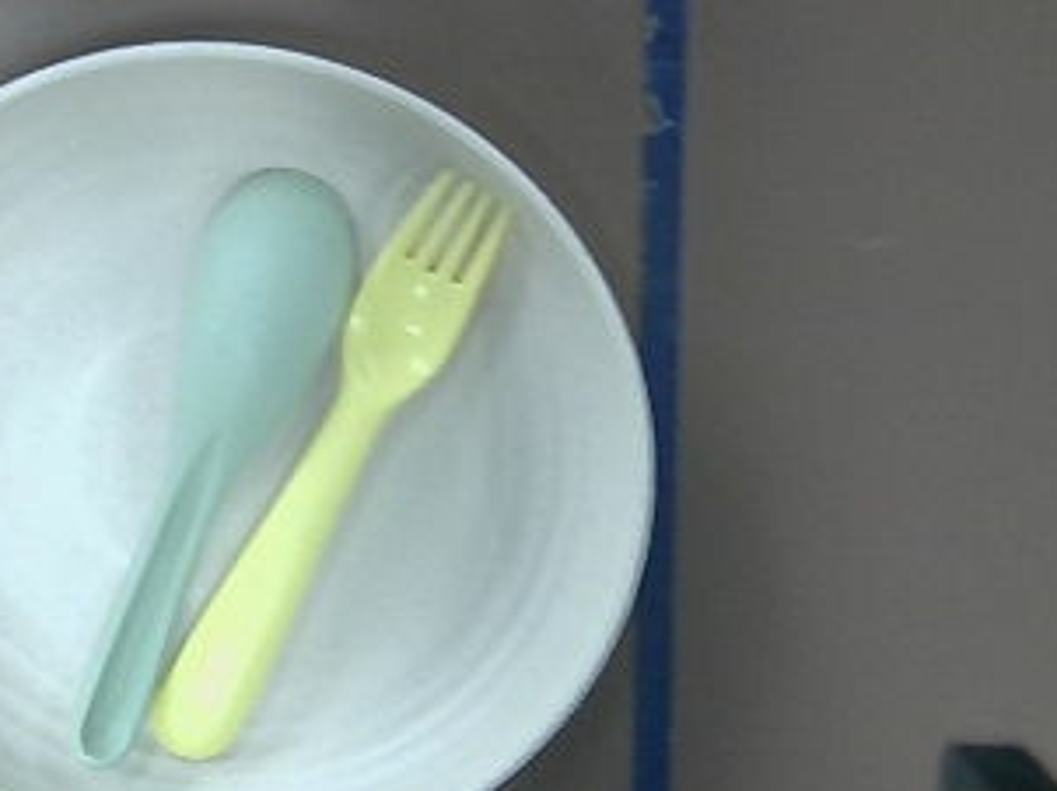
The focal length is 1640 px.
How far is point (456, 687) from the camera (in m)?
0.406
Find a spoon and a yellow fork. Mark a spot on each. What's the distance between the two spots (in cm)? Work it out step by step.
Spoon: at (274, 260), depth ≈ 36.7 cm
Yellow fork: at (428, 271), depth ≈ 36.8 cm
Difference across the image ≈ 3.5 cm
Depth difference = 36.8 - 36.7 = 0.1 cm
Straight-line distance = √(difference across the image² + depth difference²) = √(3.5² + 0.1²) = 3.5 cm
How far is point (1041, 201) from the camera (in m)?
0.380
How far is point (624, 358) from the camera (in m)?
0.368
